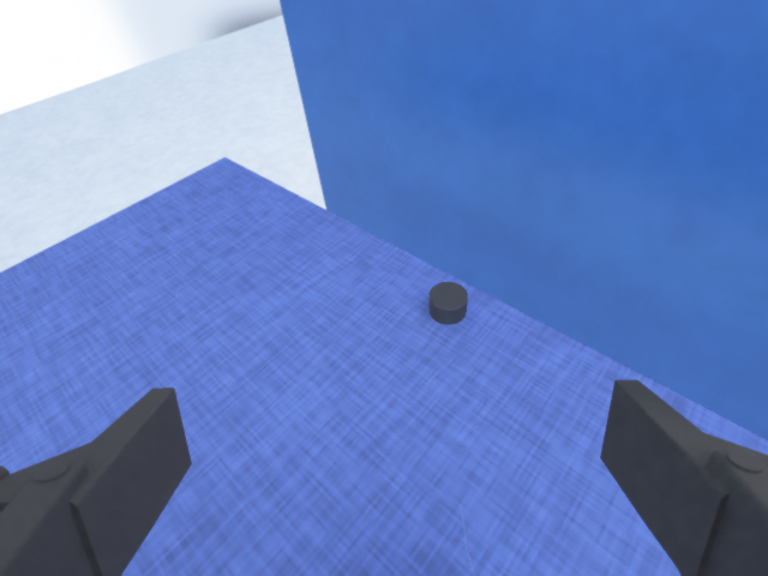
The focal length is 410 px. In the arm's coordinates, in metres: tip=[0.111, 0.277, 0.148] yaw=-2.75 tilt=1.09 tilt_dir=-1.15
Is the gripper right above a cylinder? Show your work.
Cylinder: pixel (448, 303)
Where the gripper would land, going straight down: (413, 560)
Offset right in the picture ≈ 0.037 m
Offset up in the picture ≈ 0.168 m
Picture right, in the arm's axes = (cos(yaw), sin(yaw)) = (cos(-2.75), sin(-2.75)) = (-0.924, -0.382)
Picture up, in the arm's axes = (-sin(yaw), cos(yaw)) = (0.382, -0.924)
Move = offset right × picture right + offset up × picture up = 0.037 × (-0.924, -0.382) + 0.168 × (0.382, -0.924) = (0.030, -0.169) m
New position = tip + move = (0.111, 0.277) + (0.030, -0.169) = (0.141, 0.108) m
Length of the move = √(0.030² + (-0.169)²) = 0.172 m
Lined up (within 0.02 m)? 0.172 ≥ 0.02, so no
